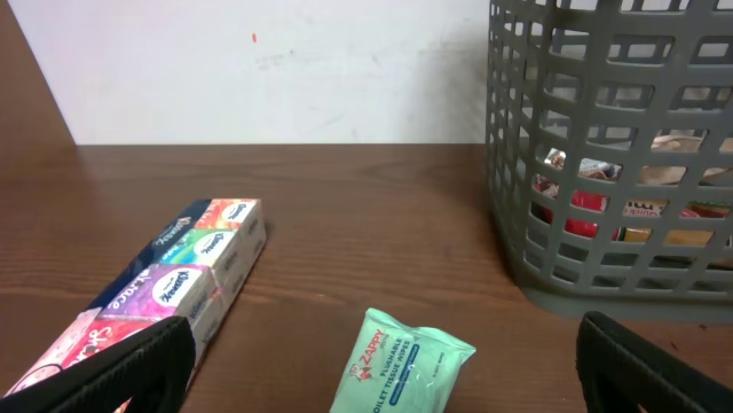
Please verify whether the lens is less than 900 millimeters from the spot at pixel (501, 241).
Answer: yes
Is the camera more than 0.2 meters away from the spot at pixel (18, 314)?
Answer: yes
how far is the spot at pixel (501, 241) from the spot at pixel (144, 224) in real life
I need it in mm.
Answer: I get 409 millimeters.
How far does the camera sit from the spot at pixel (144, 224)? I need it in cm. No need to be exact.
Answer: Depth: 44 centimeters.
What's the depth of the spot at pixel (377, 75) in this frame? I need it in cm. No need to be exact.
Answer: The camera is 56 centimeters from the spot at pixel (377, 75).
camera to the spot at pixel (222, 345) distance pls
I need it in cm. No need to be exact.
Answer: The depth is 29 centimeters.
